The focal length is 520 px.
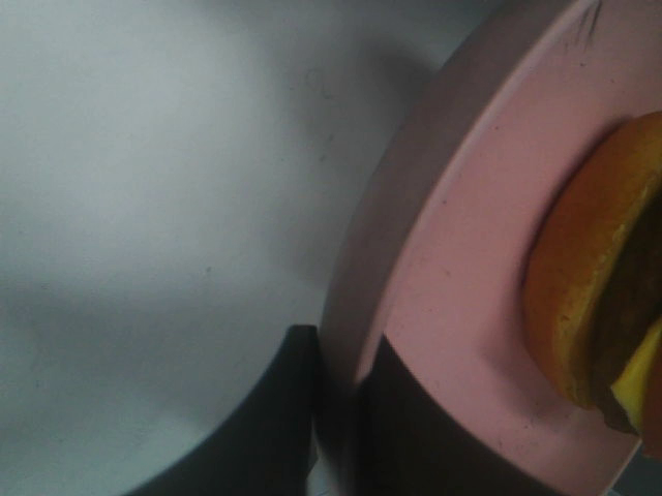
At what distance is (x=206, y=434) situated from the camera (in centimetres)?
25.0

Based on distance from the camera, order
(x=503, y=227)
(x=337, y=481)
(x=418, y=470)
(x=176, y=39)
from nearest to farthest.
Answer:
(x=418, y=470)
(x=337, y=481)
(x=503, y=227)
(x=176, y=39)

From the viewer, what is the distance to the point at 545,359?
0.142 metres

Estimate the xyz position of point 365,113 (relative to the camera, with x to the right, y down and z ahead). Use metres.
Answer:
(0.016, -0.054, 0.243)

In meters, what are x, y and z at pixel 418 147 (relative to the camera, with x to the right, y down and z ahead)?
(0.014, -0.013, 0.085)

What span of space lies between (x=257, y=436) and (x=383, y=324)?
0.025m

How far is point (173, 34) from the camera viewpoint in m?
0.184

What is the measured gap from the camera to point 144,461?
0.234 metres

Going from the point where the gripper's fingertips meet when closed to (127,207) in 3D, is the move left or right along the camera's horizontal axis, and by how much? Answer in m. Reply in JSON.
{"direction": "left", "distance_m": 0.076}

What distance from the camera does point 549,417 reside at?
0.528ft

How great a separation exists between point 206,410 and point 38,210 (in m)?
0.122

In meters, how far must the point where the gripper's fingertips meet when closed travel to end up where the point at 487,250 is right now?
0.047

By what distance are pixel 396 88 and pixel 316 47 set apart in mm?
50

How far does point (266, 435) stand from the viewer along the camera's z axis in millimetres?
74

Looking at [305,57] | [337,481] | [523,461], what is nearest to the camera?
[337,481]

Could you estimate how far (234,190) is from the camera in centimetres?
21.7

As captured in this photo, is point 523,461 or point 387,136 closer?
point 523,461

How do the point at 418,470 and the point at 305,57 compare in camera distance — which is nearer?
the point at 418,470

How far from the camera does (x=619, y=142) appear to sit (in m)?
0.135

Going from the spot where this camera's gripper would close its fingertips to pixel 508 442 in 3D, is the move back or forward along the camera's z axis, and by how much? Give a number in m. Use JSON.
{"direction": "forward", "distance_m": 0.035}

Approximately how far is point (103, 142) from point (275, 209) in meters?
0.077

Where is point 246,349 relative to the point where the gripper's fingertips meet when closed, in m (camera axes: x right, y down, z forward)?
(-0.040, 0.027, 0.127)

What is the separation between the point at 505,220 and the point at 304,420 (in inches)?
3.01

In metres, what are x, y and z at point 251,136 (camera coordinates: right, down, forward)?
(-0.033, -0.038, 0.214)

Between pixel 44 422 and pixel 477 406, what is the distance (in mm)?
164

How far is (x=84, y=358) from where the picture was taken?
20.3cm

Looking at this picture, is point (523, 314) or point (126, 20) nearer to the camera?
point (523, 314)
